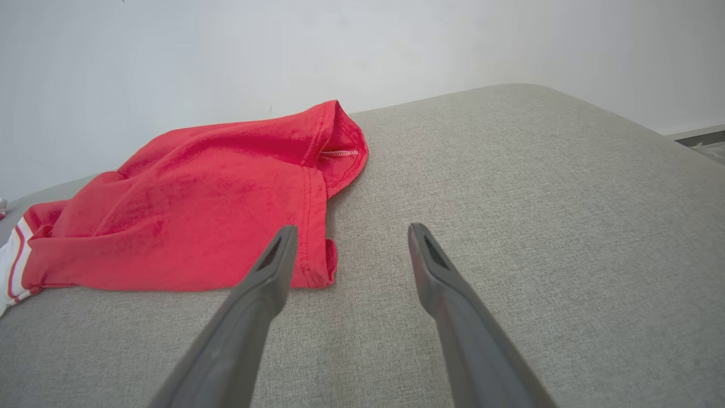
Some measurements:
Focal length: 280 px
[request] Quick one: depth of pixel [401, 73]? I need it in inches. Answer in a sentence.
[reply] From the lens, pixel [401, 73] is about 22.5 inches away.
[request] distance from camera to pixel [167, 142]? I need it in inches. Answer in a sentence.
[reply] Measured from the camera, pixel [167, 142] is 9.4 inches away.
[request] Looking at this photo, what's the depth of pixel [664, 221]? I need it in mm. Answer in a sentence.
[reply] In camera coordinates, pixel [664, 221] has a depth of 182 millimeters.
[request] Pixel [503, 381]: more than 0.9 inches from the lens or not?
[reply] Yes
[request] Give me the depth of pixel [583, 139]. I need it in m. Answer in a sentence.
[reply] The camera sees pixel [583, 139] at a depth of 0.269 meters.
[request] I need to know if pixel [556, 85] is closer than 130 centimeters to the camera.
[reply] Yes
